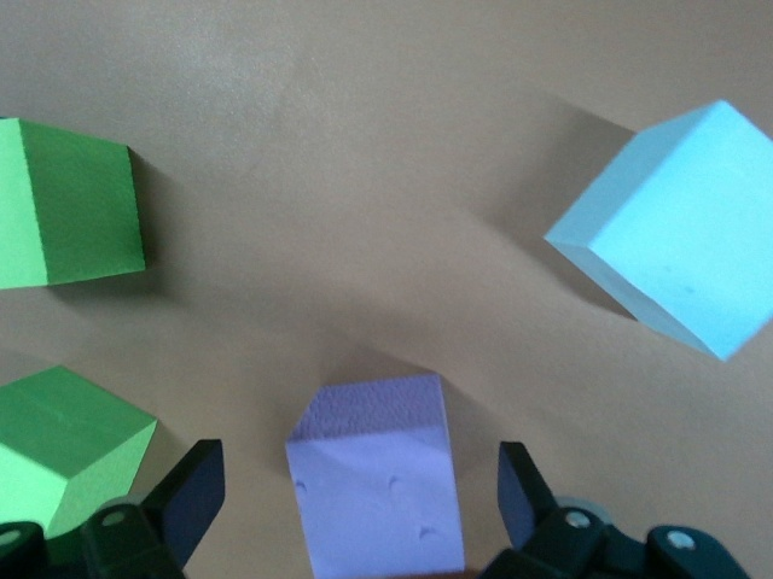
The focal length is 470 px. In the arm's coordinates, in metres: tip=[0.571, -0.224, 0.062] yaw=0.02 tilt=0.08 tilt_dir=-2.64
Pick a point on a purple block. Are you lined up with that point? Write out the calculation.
Purple block: at (378, 477)
Going straight down, the gripper lands at: (363, 462)
Error right in the picture: about 0.005 m
Error up in the picture: about -0.005 m
Picture right, in the arm's axes = (cos(yaw), sin(yaw)) = (cos(0.02), sin(0.02)) = (1.000, 0.020)
Picture up, in the arm's axes = (-sin(yaw), cos(yaw)) = (-0.020, 1.000)
Move = error right * picture right + error up * picture up = 0.005 * (1.000, 0.020) + (-0.005) * (-0.020, 1.000) = (0.005, -0.005) m
Goal = tip + move = (0.571, -0.224) + (0.005, -0.005) = (0.576, -0.229) m
Length of the move = sqrt(0.005^2 + (-0.005)^2) = 0.007 m
Lined up (within 0.02 m)? 0.007 < 0.02, so yes
